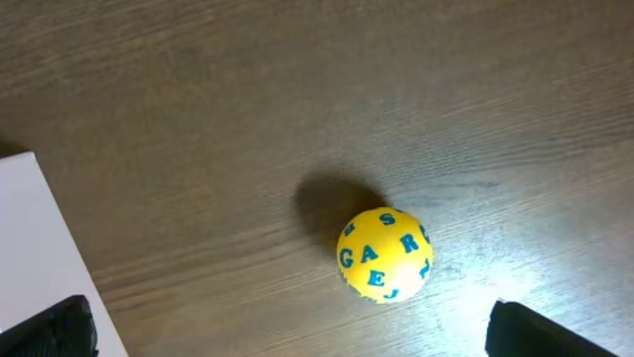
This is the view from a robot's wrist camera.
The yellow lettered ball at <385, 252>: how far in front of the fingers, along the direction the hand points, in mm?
About 148 millimeters.

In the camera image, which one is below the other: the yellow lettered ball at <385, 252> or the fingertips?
The fingertips.

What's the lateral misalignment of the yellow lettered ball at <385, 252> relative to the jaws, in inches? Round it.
2 inches to the right.

